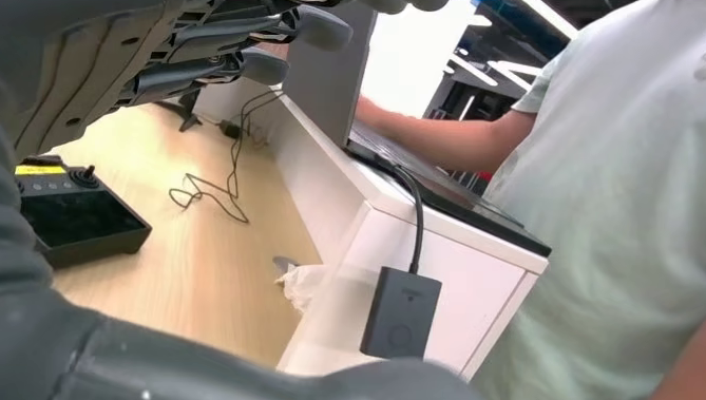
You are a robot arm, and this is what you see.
1. Could you estimate how far pixel (x=432, y=140) is from the camera? A rough figure will do. Spell it out.
Eight hundred twenty-six millimetres.
2. Depth to pixel (x=417, y=136), please. A rough figure will do. Spell it out.
Eight hundred twenty-five millimetres.
3. Give the depth of pixel (x=419, y=341) relative to the camera. A rough figure will do. Spell it out.
Three hundred seventy-eight millimetres.
4. please estimate depth for pixel (x=702, y=308)
A rough figure will do. Spell it out.
Four hundred sixty-seven millimetres.
5. Estimate the camera's range to pixel (x=412, y=351). A rough figure will do. Spell it out.
Three hundred seventy-five millimetres.
